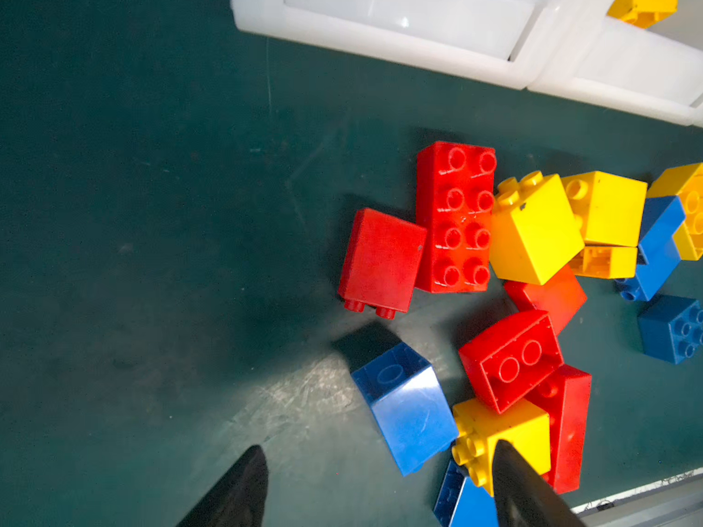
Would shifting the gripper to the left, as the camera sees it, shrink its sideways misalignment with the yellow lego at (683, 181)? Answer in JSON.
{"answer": "no"}
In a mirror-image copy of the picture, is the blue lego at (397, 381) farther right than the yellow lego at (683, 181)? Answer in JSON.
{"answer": "yes"}
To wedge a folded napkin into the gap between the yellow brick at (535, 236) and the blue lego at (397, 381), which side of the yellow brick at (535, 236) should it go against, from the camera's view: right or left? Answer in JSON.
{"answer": "left"}
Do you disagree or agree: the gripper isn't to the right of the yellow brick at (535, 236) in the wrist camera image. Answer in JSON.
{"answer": "agree"}
